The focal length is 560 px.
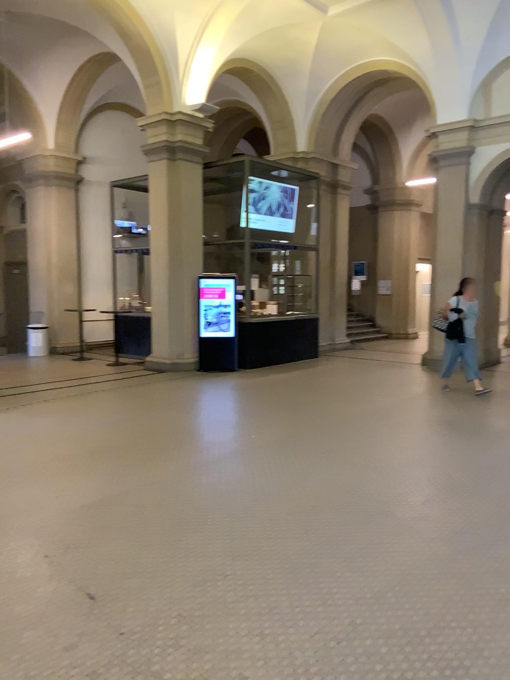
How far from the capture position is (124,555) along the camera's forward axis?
3.35 metres

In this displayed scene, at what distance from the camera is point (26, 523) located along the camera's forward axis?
148 inches

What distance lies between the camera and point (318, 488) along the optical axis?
174 inches

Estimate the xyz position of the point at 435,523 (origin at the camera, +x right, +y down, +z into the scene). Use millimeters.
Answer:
(1223, 1284, 3803)

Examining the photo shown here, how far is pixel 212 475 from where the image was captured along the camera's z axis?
15.4ft

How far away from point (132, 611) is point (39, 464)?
2.46 meters

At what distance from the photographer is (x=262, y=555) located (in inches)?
132

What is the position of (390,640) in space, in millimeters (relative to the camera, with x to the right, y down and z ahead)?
(622, 1401, 2572)

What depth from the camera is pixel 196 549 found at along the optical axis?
11.2 feet

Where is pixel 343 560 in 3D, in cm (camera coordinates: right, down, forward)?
(52, 133, 330)

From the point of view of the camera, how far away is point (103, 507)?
4.03 meters

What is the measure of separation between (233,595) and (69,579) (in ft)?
2.99

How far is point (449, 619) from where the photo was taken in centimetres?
272

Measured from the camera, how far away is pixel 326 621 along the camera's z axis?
271 centimetres
